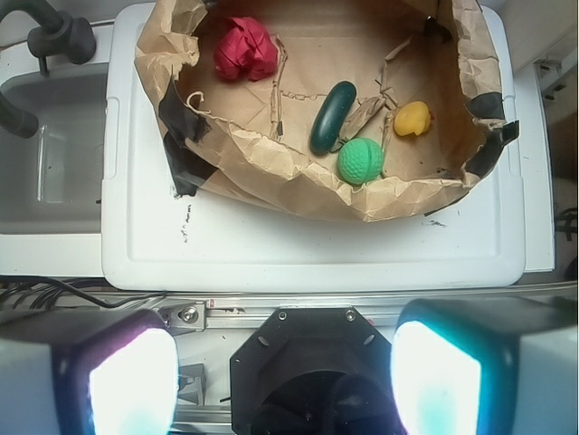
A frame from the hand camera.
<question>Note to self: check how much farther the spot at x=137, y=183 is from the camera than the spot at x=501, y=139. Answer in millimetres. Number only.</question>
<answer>123</answer>
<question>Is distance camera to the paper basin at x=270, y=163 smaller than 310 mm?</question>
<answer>Yes</answer>
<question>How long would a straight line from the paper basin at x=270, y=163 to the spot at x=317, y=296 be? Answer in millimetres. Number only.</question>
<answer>152</answer>
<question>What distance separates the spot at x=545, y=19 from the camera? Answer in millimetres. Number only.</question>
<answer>224</answer>
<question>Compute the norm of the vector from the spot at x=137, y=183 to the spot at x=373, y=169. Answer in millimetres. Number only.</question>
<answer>223</answer>
